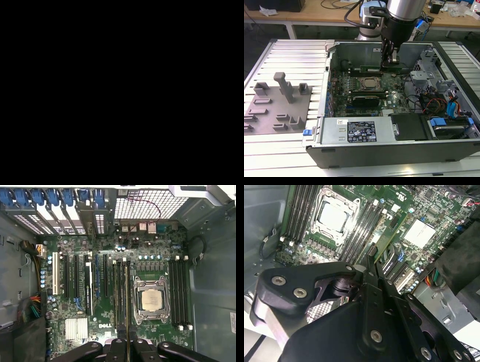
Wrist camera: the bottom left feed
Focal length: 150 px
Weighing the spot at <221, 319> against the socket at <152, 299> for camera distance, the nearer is the spot at <221, 319>.
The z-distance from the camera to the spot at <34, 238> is 0.29 m.
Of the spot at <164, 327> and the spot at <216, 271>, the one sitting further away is the spot at <164, 327>.
